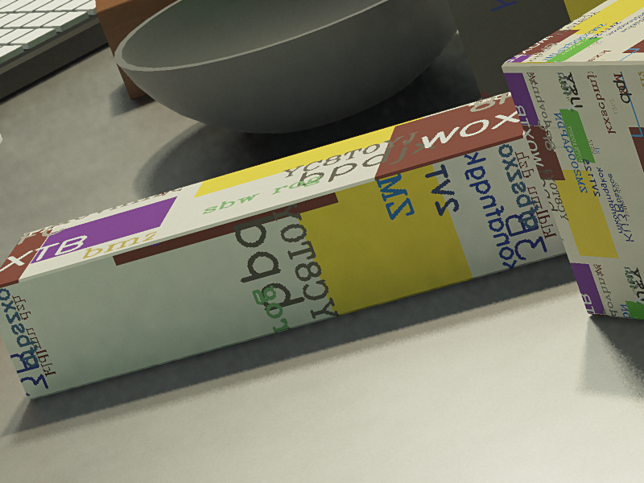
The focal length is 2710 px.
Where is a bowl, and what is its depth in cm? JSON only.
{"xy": [286, 70], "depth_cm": 95.9}
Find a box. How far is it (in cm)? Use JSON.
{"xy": [276, 247], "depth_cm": 80.0}
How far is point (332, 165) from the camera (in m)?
0.814
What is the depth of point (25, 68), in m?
1.229
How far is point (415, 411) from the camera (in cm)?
71.7
